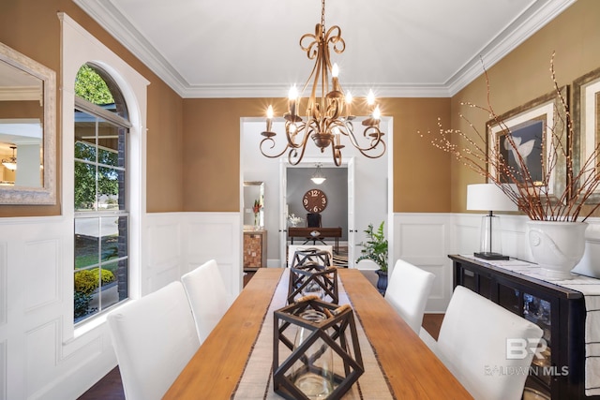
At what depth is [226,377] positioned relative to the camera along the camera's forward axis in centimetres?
93

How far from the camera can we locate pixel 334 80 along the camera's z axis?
1507mm

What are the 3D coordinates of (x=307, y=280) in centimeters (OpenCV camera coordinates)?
(4, 39, 150)

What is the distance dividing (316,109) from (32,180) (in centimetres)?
158

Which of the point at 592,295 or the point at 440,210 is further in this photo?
the point at 440,210

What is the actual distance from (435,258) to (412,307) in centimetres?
213

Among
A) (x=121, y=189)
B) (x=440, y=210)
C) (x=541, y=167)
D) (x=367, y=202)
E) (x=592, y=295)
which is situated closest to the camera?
(x=592, y=295)

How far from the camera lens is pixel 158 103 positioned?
3107 millimetres

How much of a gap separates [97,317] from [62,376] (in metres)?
0.47

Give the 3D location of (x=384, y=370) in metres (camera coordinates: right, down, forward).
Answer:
(0.27, 0.54, 0.98)

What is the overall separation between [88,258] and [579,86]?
341 cm

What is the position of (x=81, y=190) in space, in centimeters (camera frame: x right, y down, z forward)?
(-154, -7, 217)

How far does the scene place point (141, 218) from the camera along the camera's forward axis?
2695mm

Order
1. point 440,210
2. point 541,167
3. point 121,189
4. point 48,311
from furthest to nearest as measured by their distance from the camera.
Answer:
point 440,210, point 121,189, point 541,167, point 48,311

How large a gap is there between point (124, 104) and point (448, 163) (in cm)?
340

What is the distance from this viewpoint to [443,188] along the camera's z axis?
11.7ft

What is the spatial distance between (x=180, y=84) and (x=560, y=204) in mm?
3530

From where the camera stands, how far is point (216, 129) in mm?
3646

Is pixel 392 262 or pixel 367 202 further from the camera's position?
pixel 367 202

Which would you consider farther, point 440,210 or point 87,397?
point 440,210

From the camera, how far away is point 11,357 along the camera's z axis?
5.07 feet

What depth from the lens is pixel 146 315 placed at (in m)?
1.14

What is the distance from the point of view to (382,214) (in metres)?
6.09
